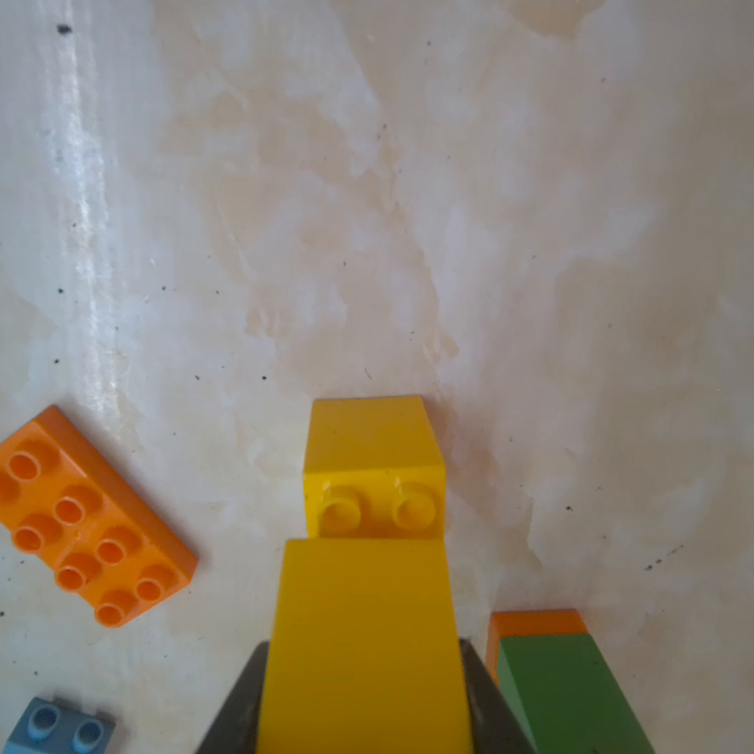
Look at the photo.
Q: If I drag the orange brick located at 44,480 straight away from the yellow lego brick located at 375,462, which way does it move in the image, right or left?
A: left
Q: A person stands in front of the camera, facing it. Which of their hands, left or right, is farther from the orange brick located at 44,480?
A: left
Q: If the picture were reflected across its vertical centre line, is the yellow lego brick located at 375,462 then to the right or left of the green brick located at 560,687?
A: right
Q: To spot the green brick located at 560,687 near the end of an edge-to-edge sweep of the photo, should the sweep begin at the right or left edge?
A: left
